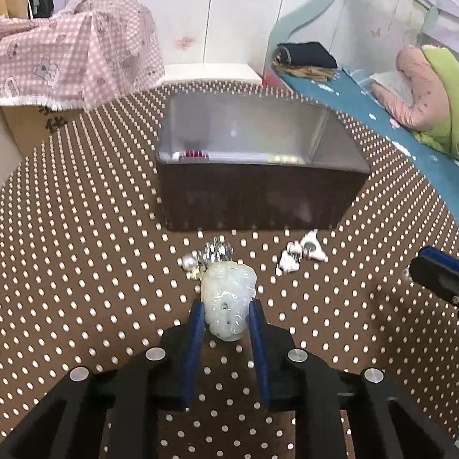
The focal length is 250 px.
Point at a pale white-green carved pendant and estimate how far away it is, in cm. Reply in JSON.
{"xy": [227, 301], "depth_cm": 13.0}
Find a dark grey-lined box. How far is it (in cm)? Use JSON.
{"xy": [260, 161], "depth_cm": 14.2}
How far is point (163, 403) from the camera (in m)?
0.065
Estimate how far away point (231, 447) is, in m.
0.114
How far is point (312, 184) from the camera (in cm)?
15.9
